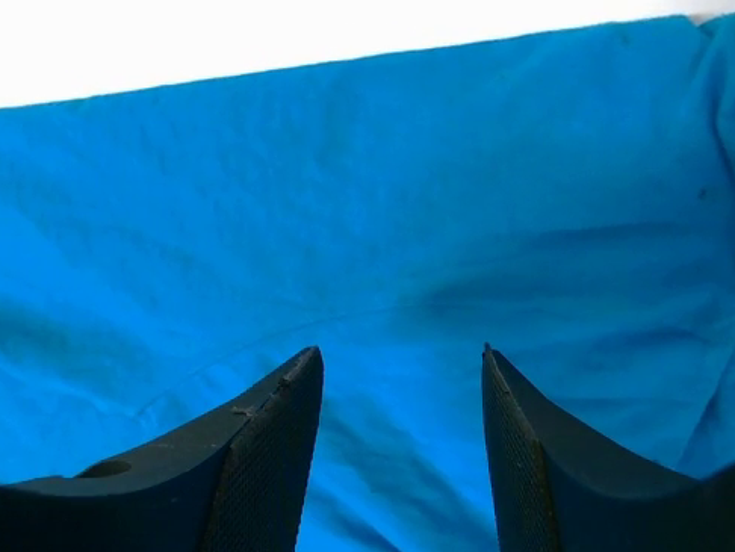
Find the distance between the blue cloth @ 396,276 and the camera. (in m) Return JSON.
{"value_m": 0.191}

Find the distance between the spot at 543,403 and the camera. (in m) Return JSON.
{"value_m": 0.104}

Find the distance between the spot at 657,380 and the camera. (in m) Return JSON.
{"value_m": 0.170}

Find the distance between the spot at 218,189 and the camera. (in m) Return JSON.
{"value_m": 0.204}

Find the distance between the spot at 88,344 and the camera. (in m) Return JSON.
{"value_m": 0.235}

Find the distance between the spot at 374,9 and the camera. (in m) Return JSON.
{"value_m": 0.177}

